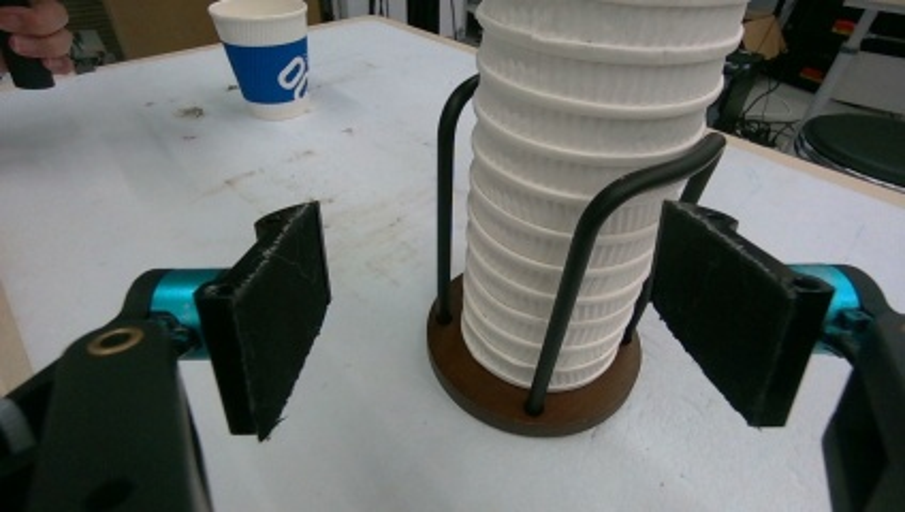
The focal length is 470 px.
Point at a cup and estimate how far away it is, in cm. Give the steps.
Position in the image: (261, 26)
Edges: (229, 59), (308, 59)
Span in the image = 308 - 229 = 79 px
Actual span ~ 6.6 cm
Depth = focal length * actual span / span in the image = 470 * 6.6 / 79 = 39.3 cm
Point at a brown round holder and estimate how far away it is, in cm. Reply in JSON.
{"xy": [579, 408], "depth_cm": 20.0}
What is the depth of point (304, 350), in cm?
9.5
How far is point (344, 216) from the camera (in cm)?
32.0
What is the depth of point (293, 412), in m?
0.206
